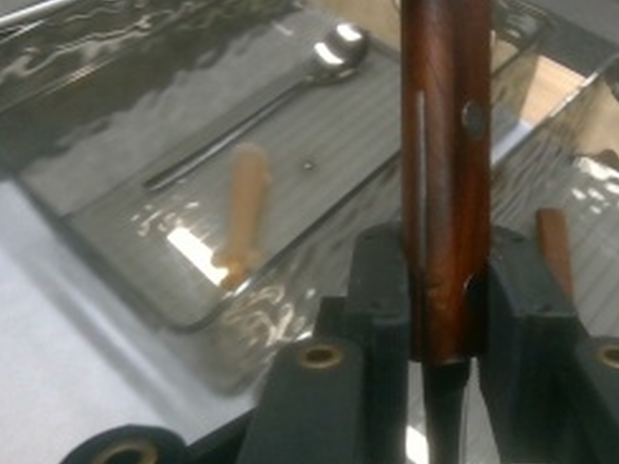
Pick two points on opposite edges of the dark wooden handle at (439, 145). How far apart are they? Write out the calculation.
Physical size ~ 1.4 cm
Edge pixels: (402, 145), (490, 145)
Apparent size = 490 - 402 = 88 px
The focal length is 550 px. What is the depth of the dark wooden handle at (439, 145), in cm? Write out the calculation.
Distance from the camera = focal length * physical size / apparent size = 550 * 1.4 / 88 = 8.8 cm
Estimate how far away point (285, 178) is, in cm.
32.8
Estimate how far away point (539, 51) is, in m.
0.317
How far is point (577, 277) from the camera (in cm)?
30.1
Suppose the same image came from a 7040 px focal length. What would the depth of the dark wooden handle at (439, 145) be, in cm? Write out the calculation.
Distance from the camera = focal length * physical size / apparent size = 7040 * 1.4 / 88 = 112.0 cm
